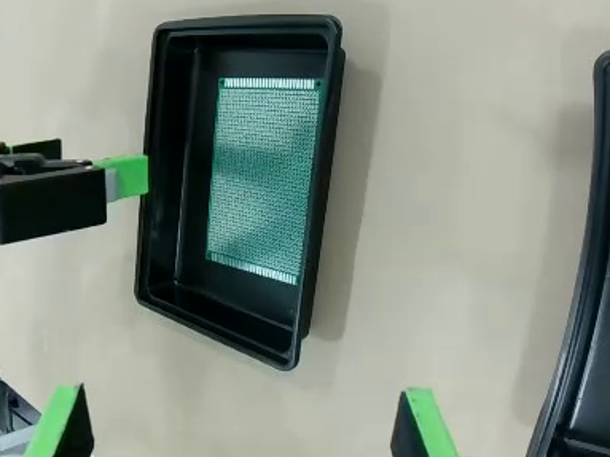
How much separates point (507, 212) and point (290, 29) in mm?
144

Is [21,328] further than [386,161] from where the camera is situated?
Yes

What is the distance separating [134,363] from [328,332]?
0.187 meters

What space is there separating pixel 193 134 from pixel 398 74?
0.149m

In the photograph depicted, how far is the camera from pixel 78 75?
44.0 centimetres

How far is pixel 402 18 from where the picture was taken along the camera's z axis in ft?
0.931

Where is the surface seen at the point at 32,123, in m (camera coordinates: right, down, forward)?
(-0.255, -0.101, 0.489)

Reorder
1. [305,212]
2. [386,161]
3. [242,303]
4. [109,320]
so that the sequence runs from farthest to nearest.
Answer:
[109,320] → [242,303] → [305,212] → [386,161]

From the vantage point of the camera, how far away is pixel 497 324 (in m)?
0.271

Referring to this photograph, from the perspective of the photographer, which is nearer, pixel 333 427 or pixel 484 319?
pixel 484 319

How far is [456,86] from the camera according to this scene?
0.273 metres

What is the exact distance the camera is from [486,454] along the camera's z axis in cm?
27.6

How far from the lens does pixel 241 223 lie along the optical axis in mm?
355

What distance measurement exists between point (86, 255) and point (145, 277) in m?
0.109

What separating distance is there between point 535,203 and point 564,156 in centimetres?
2.6

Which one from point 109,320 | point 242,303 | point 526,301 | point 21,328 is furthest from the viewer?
point 21,328

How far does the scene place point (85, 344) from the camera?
0.467m

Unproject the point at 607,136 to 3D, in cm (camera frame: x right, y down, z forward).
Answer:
(12.2, -3.7, 20.5)

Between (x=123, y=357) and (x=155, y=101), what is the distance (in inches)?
8.40

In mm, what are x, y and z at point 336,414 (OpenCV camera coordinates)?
(21, 111, 328)

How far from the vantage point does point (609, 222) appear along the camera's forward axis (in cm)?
22.3

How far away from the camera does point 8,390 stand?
6.926 feet

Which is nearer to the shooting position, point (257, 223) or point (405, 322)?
point (405, 322)
